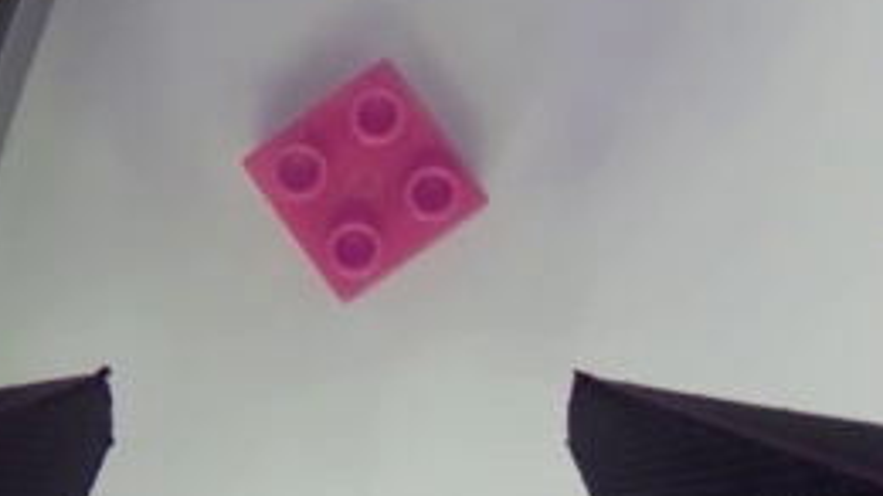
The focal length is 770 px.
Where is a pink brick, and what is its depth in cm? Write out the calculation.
Position in the image: (365, 178)
Edge pixels: (311, 105), (415, 253)
Size in the image = √((415 − 311)² + (253 − 105)²) = 181 px
Actual size ≈ 3.2 cm
Distance = focal length × actual size / size in the image = 770 × 3.2 / 181 = 13.6 cm
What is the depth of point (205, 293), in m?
0.155
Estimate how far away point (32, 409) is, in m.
0.080
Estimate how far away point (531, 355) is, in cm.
15.4
